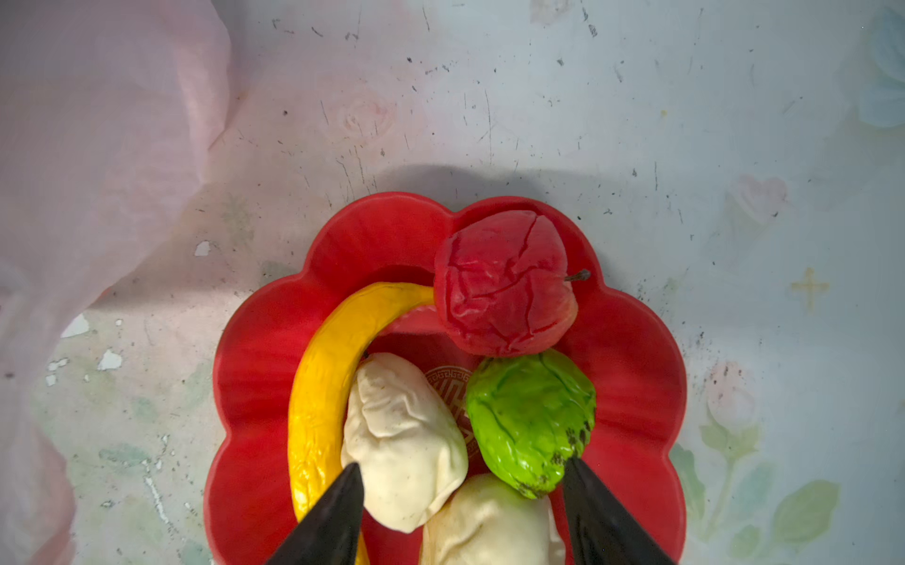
Operator: If the banana were pushed toward the right edge of the photo, would it get horizontally farther from the green fruit at (531, 420)?
Robot: No
Operator: In image coordinates where y increases downward, which object has the smaller y value: the red fruit at (505, 284) or the banana?
Robot: The red fruit
Operator: Suppose a tracker confused the two and placed the banana at the green fruit at (531, 420)'s location. In the image, is its error toward the right or left?
Robot: Right
Operator: Zoomed in at the top of this image and scrolling down, which of the red fruit at (505, 284) or the green fruit at (531, 420) comes into view first?
Robot: The red fruit
